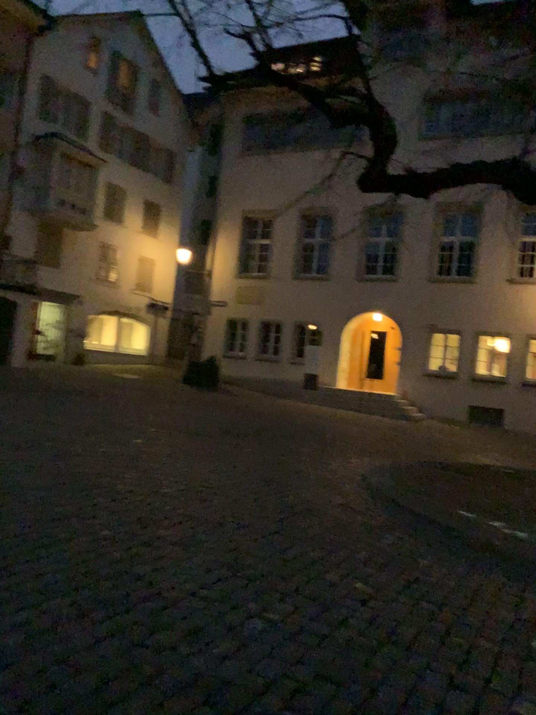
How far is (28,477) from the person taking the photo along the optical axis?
16.3 feet

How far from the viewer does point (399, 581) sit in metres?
3.64

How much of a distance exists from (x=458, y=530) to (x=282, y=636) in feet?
8.66

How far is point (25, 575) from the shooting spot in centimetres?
312

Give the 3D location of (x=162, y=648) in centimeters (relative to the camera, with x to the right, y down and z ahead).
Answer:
(-45, 127, 253)

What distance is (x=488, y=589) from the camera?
3.62 m

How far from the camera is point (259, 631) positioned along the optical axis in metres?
2.77

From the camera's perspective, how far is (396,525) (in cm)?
493

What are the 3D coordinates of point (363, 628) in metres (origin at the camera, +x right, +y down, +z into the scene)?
(0.47, 1.37, 2.92)

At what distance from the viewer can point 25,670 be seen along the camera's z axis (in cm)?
226

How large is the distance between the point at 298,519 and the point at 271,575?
4.29 feet

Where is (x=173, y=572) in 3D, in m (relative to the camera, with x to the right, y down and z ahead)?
(-0.53, 1.26, 3.36)

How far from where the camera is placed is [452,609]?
129 inches

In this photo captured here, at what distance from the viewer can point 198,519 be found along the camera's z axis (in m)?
4.45
